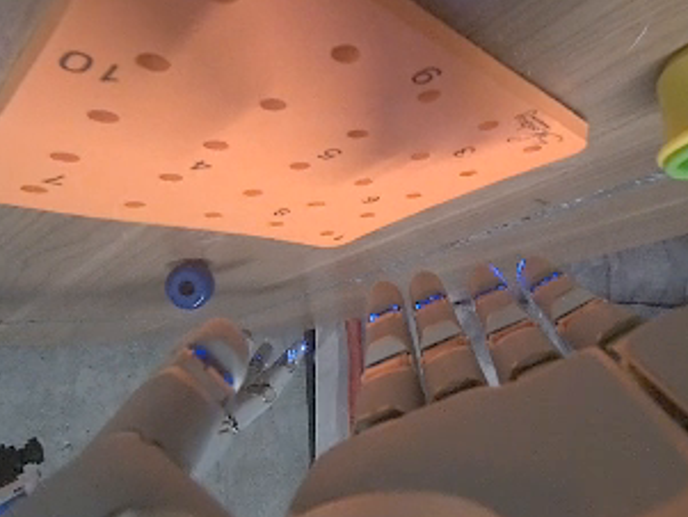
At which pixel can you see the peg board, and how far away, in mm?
(241, 101), 188 mm

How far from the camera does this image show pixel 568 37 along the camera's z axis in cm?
16.8

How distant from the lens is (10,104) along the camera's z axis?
18.3 cm

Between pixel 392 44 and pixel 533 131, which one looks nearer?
pixel 392 44

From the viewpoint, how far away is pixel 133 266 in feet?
1.40

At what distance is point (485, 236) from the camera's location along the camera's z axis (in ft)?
1.39

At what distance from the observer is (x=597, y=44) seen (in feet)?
0.56

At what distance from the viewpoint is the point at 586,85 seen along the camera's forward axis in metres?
0.20

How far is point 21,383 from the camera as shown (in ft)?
3.04

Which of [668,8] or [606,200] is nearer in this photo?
[668,8]

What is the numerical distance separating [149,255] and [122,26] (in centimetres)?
26.6

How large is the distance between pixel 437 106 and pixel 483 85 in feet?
0.07

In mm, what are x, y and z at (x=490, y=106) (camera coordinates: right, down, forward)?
(58, -55, 195)

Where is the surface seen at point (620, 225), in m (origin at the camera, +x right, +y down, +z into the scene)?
(0.257, -0.028, 0.434)

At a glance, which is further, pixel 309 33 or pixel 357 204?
pixel 357 204

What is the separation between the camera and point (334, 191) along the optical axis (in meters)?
0.28

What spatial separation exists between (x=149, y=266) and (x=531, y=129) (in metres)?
0.32

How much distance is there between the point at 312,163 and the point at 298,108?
49 mm
